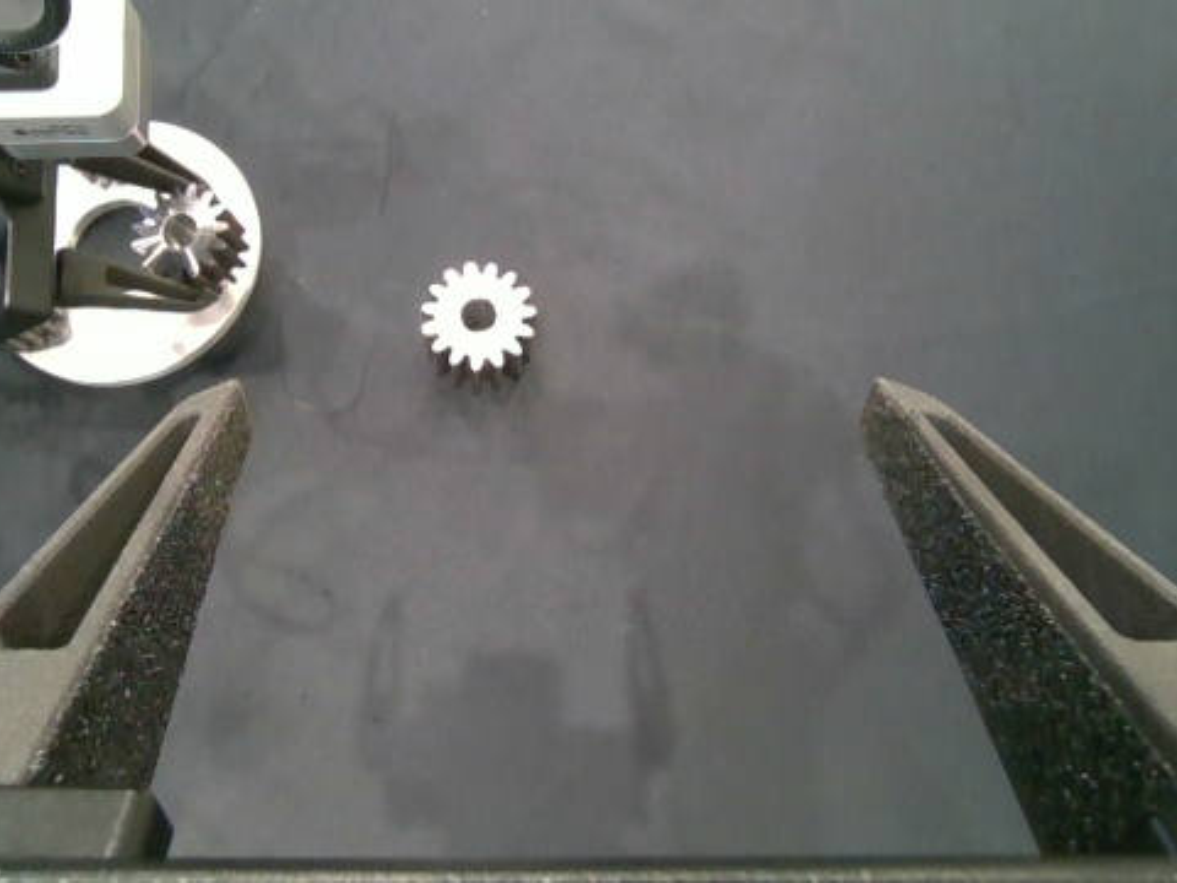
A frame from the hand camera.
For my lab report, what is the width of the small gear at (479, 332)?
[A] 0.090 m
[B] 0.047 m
[B] 0.047 m

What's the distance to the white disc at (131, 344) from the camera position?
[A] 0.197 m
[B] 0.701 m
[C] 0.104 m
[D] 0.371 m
[D] 0.371 m

